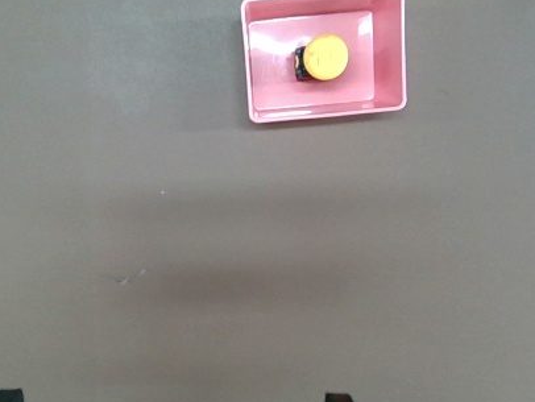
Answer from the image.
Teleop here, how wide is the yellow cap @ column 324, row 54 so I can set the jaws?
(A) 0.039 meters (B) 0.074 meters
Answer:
A
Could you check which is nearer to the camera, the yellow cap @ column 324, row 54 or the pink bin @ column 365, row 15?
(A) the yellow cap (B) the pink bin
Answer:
A
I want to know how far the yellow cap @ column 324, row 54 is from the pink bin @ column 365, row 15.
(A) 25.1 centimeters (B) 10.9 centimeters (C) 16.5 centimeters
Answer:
B
